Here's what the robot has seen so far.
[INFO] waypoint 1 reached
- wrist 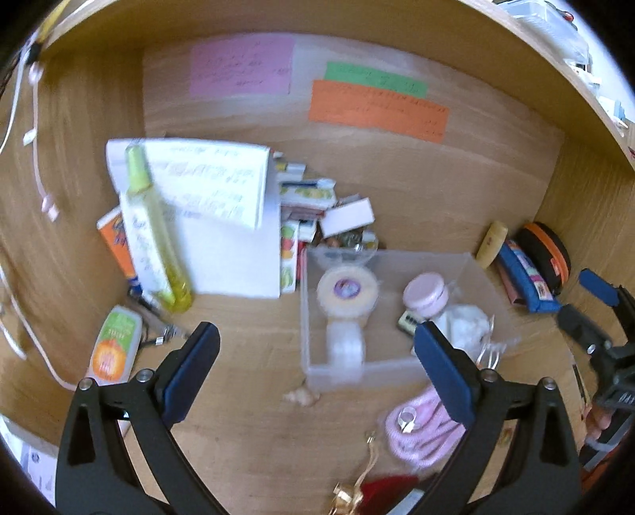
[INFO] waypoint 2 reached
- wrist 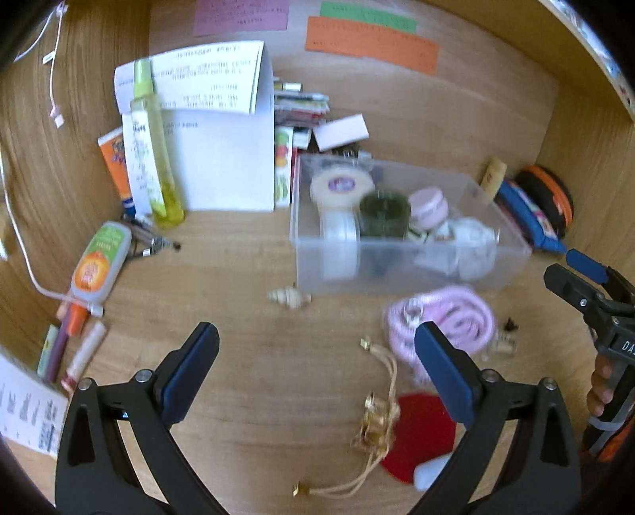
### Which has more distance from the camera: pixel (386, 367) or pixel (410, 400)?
Pixel (386, 367).

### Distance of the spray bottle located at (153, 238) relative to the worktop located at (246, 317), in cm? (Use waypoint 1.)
15.2 cm.

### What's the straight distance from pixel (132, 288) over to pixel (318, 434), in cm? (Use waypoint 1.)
31.5 cm.

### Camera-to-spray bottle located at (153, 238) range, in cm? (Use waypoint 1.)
21.2 cm.

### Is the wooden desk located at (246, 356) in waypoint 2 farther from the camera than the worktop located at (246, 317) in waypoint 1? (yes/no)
No.

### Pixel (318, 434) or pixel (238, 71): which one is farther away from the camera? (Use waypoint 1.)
Pixel (238, 71).

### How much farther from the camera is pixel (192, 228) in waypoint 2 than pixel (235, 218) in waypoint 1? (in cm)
7.9 cm.

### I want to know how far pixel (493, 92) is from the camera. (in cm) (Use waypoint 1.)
24.9 cm.

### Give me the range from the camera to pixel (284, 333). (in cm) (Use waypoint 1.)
28.7 cm.

